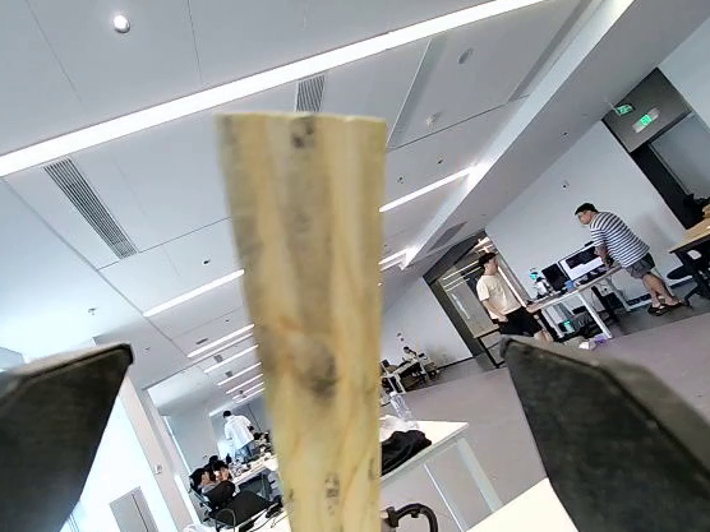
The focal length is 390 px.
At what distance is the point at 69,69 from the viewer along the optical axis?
160.3cm

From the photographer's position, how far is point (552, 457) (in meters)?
0.074

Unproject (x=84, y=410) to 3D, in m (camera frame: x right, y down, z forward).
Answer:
(-0.053, 0.028, 0.071)

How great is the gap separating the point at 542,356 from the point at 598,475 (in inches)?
0.89

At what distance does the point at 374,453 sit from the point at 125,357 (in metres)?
0.061

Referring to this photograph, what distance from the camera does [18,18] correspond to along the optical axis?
1.373 m

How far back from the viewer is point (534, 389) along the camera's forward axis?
3.09 inches

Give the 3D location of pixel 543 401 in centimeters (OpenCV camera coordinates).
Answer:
(3.6, 2.6, 7.5)

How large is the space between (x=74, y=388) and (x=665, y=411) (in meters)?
0.099

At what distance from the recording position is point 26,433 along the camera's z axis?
0.057 m

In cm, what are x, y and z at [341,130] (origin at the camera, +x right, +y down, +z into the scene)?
(-0.2, -2.1, 6.4)

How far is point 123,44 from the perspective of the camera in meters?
1.639

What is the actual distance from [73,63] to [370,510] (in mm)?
2096

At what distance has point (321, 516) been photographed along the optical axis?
0.060 meters

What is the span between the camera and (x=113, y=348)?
0.082 m

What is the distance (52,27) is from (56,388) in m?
1.973

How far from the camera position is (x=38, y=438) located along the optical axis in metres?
0.058
